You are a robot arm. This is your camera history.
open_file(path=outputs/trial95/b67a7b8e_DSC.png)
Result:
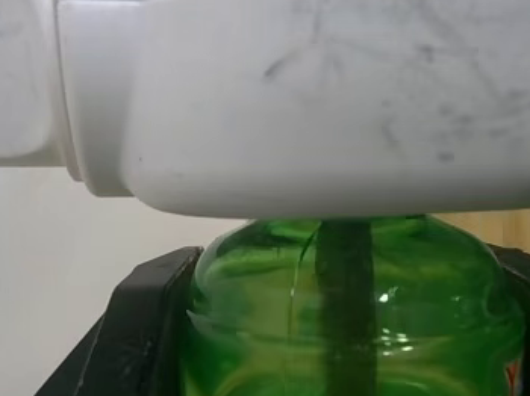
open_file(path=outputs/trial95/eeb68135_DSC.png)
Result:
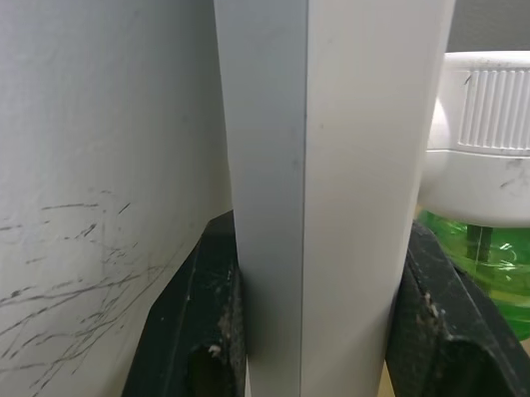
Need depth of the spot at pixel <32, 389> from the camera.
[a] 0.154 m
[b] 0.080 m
b
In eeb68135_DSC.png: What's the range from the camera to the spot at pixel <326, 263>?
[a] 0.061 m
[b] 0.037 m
a
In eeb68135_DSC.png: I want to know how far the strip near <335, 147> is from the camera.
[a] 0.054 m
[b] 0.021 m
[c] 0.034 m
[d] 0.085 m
a
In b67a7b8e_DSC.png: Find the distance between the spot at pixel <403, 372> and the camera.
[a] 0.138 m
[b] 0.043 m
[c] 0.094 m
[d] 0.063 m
d
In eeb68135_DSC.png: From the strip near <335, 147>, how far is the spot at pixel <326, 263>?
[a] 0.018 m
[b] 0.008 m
a
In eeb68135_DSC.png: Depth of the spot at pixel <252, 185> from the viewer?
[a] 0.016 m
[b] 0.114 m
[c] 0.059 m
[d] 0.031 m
c
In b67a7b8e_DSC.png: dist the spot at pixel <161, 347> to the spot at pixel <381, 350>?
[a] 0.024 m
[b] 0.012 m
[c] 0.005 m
a
